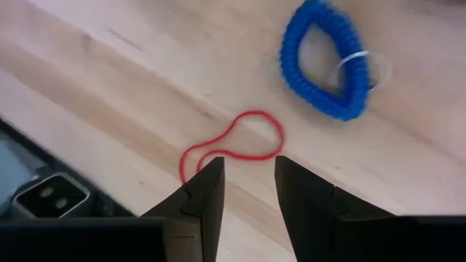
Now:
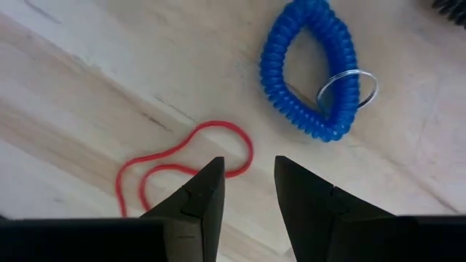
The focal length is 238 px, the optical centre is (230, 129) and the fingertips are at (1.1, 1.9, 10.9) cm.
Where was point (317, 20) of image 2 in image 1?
[319, 17]
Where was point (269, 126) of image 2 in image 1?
[294, 112]
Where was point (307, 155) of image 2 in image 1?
[333, 135]
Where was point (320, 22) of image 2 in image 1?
[321, 18]
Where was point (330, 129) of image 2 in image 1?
[347, 108]
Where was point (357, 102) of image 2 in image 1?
[368, 81]
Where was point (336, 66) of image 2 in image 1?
[342, 52]
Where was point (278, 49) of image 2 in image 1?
[292, 45]
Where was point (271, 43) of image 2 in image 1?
[286, 41]
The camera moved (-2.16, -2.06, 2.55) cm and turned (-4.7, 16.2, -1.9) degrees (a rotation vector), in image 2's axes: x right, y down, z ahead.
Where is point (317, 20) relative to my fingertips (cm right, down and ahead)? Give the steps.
In image 1: (319, 17)
Lens distortion: small
With the camera's turn undone = (319, 17) rotated by (4.7, -16.2, 1.9) degrees = (254, 2)
Shift in x = 254 - 317 = -63 px
Pixels from centre = 254 - 230 = 24 px
Depth = (focal length * move right - pixels from centre * move ahead) / shift = (238 * (-2.16) - 24 * 2.55) / (-63) = (-514.08 - 61.2) / (-63) = -575.28 / (-63) = 9.1 cm
Right of the camera = (x - centre x) * depth / focal length = (317 - 230) * 9.1 / 238 = 3.3 cm
Down from the camera = (y - centre y) * depth / focal length = (20 - 129) * 9.1 / 238 = -4.2 cm
From the fingertips = (right, down, depth) - fingertips = (3.3, -4.2, 9.1) - (1.1, 1.9, 10.9) = (2.2, -6.1, -1.8) cm
Between the fingers? no
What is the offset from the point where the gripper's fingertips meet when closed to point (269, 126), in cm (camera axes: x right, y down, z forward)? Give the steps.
In image 1: (294, 112)
Lens distortion: small
With the camera's turn undone = (294, 112) rotated by (4.7, -16.2, 1.9) degrees = (226, 94)
Shift in x = 226 - 269 = -43 px
Pixels from centre = 226 - 230 = -4 px
Depth = (focal length * move right - pixels from centre * move ahead) / shift = (238 * (-2.16) - (-4) * 2.55) / (-43) = (-514.08 - (-10.2)) / (-43) = -503.88 / (-43) = 11.7 cm
Right of the camera = (x - centre x) * depth / focal length = (269 - 230) * 11.7 / 238 = 1.9 cm
Down from the camera = (y - centre y) * depth / focal length = (126 - 129) * 11.7 / 238 = -0.1 cm
From the fingertips = (right, down, depth) - fingertips = (1.9, -0.1, 11.7) - (1.1, 1.9, 10.9) = (0.8, -2.0, 0.8) cm
Between the fingers? maybe
